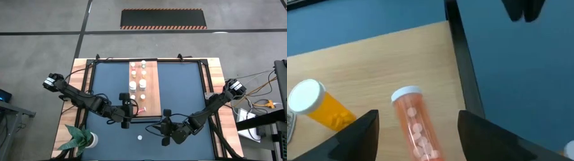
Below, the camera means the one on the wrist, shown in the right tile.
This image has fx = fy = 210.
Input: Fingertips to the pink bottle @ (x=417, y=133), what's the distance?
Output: Estimated at 2.2 inches.
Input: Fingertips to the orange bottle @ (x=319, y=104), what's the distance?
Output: Estimated at 2.8 inches.
